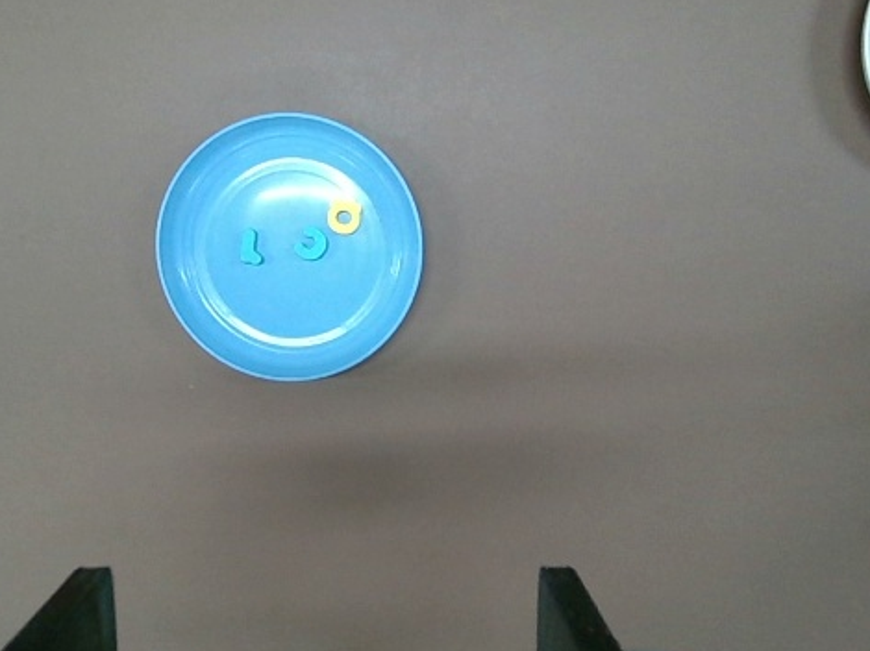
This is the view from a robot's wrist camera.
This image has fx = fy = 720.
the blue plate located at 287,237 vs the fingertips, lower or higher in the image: Higher.
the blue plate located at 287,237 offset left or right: Left 5.6 cm.
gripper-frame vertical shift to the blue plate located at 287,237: Up 8.4 cm.
